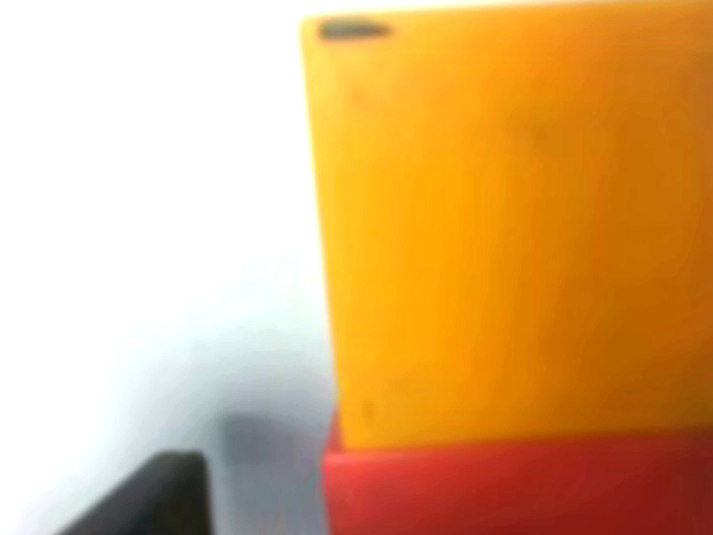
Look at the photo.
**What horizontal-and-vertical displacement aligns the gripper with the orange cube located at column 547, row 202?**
Right 0.6cm, up 4.8cm.

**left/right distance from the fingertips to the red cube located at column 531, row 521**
Right 0.5cm.

